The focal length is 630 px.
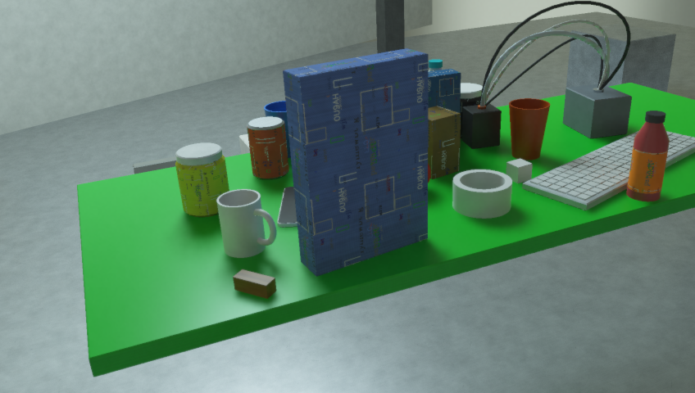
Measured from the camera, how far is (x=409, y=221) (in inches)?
38.13

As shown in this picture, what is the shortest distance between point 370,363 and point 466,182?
2.554 ft

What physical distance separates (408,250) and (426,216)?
62mm

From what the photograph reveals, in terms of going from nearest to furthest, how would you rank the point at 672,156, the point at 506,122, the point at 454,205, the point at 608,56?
the point at 454,205
the point at 672,156
the point at 608,56
the point at 506,122

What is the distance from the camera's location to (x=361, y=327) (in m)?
1.860

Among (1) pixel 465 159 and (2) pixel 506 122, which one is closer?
(1) pixel 465 159

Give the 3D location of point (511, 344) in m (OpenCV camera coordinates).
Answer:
(0.454, 0.411, 1.756)

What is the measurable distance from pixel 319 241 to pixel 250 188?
14.45 inches

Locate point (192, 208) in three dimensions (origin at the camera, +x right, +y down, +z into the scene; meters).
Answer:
(-0.271, 0.021, 1.105)

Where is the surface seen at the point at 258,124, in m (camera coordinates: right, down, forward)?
(-0.173, -0.141, 1.231)

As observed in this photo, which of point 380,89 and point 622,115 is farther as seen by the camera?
point 622,115

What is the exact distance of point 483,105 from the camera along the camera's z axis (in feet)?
4.397

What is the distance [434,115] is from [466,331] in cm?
84.7

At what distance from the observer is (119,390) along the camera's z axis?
166.6cm

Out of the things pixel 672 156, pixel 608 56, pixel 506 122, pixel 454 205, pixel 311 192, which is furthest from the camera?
pixel 506 122

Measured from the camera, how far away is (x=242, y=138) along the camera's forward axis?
2673 mm

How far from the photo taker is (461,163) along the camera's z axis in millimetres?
1285

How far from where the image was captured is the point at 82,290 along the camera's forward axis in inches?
83.92

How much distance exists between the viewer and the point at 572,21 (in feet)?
4.213

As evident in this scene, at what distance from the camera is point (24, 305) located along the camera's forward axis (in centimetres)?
206.2

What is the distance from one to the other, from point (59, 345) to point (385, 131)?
142.6 cm

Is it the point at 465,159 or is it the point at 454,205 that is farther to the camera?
the point at 465,159

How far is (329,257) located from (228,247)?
17.1cm
